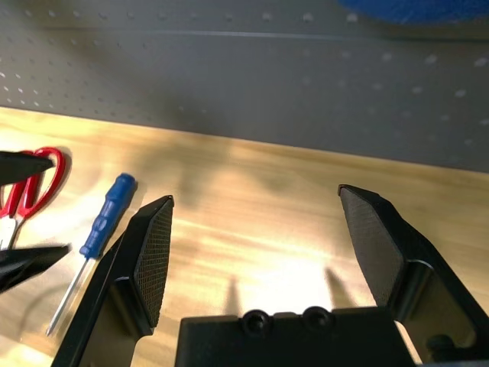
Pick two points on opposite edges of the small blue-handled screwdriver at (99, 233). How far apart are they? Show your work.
Physical span: about 15.1 cm
Opposite edges: (50, 333), (129, 175)
Apparent span = sqrt((129 - 50)^2 + (333 - 175)^2) = 177 px
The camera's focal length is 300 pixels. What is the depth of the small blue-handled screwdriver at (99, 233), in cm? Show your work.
Distance from the camera = focal length * physical span / apparent span = 300 * 15.1 / 177 = 25.6 cm
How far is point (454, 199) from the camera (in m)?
0.274
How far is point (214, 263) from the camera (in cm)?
27.9
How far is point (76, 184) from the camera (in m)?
0.320
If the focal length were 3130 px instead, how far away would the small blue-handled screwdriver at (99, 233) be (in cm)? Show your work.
Distance from the camera = focal length * physical span / apparent span = 3130 * 15.1 / 177 = 267.0 cm
